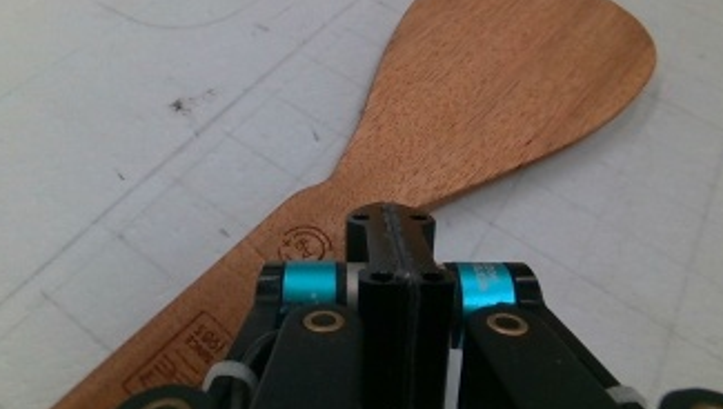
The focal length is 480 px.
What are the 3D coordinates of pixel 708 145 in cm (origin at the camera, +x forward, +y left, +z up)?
(15.3, -10.6, 1.8)

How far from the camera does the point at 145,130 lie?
0.422 feet

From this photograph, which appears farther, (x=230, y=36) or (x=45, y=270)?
(x=230, y=36)

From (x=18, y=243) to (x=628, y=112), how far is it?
0.17 meters

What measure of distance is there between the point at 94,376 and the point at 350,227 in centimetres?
5.7

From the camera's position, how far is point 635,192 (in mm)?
139

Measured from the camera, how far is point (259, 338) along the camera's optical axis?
7.0 cm

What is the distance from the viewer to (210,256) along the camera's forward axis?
0.11 metres

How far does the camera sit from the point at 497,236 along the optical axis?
124 mm

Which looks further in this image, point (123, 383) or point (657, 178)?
point (657, 178)

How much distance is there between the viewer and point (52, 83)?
0.438 feet

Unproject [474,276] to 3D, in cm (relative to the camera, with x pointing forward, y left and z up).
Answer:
(7.7, -1.8, -1.2)

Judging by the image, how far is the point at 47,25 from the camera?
146mm

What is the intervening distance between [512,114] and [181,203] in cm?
9.1

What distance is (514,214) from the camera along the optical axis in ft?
0.42

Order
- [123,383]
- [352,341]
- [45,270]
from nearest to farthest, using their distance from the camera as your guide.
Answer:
[352,341] < [123,383] < [45,270]

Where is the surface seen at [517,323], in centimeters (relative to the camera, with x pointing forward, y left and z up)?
(6.8, -2.2, -1.7)

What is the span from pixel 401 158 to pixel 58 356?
0.283 ft

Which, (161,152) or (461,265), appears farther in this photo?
(161,152)

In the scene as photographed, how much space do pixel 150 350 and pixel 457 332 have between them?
0.06 meters

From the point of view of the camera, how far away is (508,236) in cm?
12.5

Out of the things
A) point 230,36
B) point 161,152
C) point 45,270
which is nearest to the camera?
point 45,270

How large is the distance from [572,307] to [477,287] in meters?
0.05
